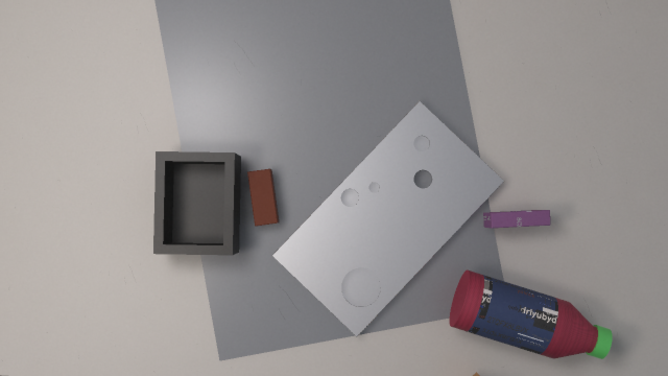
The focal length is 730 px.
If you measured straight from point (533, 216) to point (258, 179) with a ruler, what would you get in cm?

26.7 cm

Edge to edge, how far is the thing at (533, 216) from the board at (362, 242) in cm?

0.7 cm

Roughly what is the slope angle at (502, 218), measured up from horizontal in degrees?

1 degree

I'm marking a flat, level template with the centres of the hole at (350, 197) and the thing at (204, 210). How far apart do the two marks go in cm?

14.7 cm

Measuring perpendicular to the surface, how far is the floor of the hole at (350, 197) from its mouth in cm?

0.6 cm

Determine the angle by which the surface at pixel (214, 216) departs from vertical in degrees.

90 degrees

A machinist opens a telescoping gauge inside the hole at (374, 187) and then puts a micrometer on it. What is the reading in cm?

1.1 cm

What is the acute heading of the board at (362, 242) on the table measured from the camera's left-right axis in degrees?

46 degrees

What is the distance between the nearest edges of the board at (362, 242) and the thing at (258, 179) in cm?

1.7 cm

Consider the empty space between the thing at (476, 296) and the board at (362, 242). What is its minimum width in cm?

3.2 cm

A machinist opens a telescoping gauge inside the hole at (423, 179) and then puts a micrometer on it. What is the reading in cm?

1.8 cm

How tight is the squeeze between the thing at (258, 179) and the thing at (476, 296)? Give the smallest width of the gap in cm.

18.8 cm

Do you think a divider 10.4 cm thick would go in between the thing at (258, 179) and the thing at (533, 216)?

yes

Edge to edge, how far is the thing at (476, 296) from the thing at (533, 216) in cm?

4.5 cm

